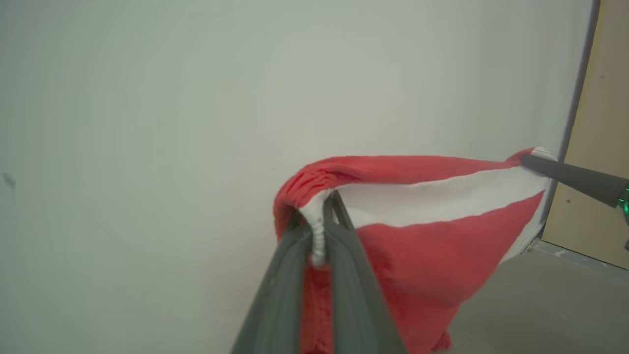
Tell me which of the point at (65, 51) and the point at (85, 282) sits nearer to the lens.
A) the point at (65, 51)
B) the point at (85, 282)
A
Estimate depth: the point at (376, 150).
A) 328 mm
B) 638 mm
A
what depth is the point at (237, 233) at
A) 676 mm
B) 403 mm
C) 240 mm
C
Taking 100 mm as the threshold, is the point at (196, 223) beyond it from the camera?
A) No
B) Yes
B
depth from camera for the point at (122, 275)
A) 568 mm
B) 983 mm
C) 328 mm
D) 190 mm
D
